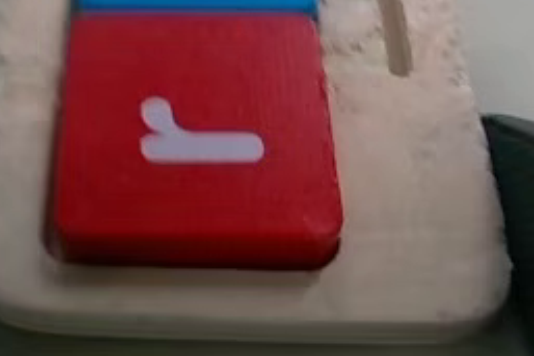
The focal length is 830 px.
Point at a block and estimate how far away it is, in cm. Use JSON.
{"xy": [196, 161], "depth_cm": 8.6}
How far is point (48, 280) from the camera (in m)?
0.084
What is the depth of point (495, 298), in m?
0.082
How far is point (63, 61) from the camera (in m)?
0.098
